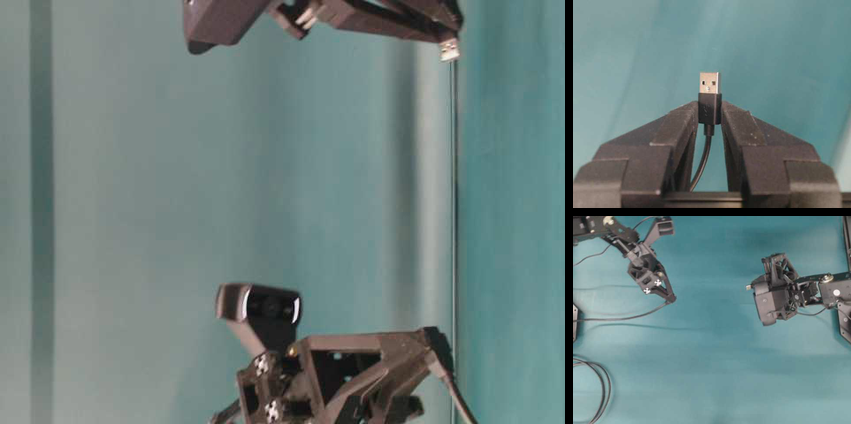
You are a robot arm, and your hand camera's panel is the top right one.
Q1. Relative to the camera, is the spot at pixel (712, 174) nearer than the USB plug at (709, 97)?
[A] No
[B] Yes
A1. [A] No

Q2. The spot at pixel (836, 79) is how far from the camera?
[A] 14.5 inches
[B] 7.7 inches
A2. [A] 14.5 inches

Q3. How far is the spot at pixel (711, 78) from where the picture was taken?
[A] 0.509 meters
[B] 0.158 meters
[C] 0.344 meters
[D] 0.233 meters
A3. [B] 0.158 meters

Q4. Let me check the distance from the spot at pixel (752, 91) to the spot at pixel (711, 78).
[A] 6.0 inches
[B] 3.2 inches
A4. [A] 6.0 inches

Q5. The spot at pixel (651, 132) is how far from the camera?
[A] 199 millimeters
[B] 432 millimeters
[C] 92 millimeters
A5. [C] 92 millimeters

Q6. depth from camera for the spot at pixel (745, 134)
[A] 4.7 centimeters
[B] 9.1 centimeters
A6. [B] 9.1 centimeters

